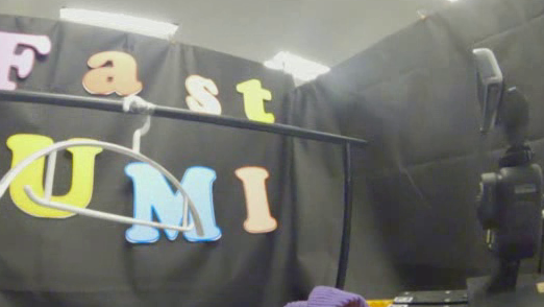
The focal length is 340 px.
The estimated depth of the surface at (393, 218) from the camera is 1.37 meters.
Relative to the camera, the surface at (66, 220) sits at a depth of 0.83 meters.
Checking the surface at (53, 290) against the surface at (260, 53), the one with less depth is the surface at (53, 290).
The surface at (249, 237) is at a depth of 1.18 meters.
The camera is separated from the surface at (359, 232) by 1.47 meters.
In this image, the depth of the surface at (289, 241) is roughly 1.28 meters.
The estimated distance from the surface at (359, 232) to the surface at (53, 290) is 1.26 meters.
